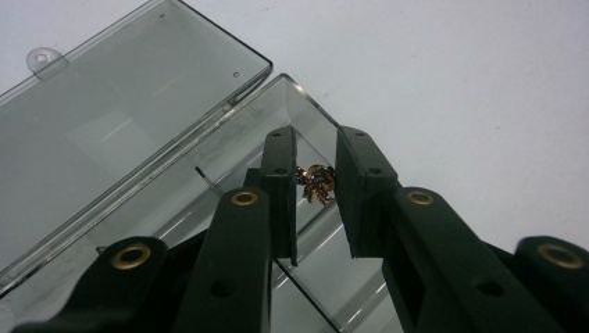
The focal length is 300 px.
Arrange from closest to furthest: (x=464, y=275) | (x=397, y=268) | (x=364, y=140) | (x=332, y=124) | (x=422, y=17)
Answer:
1. (x=464, y=275)
2. (x=397, y=268)
3. (x=364, y=140)
4. (x=332, y=124)
5. (x=422, y=17)

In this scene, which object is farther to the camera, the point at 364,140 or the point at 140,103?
the point at 140,103

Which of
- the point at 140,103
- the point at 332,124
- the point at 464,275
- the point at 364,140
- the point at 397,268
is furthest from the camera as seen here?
the point at 140,103

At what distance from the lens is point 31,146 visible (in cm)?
17.8

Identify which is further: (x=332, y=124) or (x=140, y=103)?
(x=140, y=103)

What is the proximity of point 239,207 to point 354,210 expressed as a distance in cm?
3.4

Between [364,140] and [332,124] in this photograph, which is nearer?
[364,140]

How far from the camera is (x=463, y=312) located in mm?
46

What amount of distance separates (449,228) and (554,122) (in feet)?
0.619

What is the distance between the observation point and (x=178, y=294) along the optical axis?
0.062 metres

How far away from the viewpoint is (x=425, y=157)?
18.2cm

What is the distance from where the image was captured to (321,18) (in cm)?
21.1

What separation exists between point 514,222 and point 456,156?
0.049 metres

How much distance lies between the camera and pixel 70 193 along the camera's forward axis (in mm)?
170

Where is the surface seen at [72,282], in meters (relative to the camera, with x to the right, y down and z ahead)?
(-0.108, 0.057, 0.146)

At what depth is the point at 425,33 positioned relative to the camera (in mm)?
209

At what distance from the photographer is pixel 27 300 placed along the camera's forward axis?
5.20 inches

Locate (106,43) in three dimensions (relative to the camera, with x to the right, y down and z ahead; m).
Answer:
(-0.125, -0.082, 0.200)

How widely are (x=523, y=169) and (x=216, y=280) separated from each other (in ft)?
0.658

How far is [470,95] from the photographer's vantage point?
0.641ft

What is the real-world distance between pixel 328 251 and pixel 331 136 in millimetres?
62

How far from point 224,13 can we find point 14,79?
0.142 metres

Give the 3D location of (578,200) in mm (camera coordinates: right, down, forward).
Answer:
(168, 20, 176)
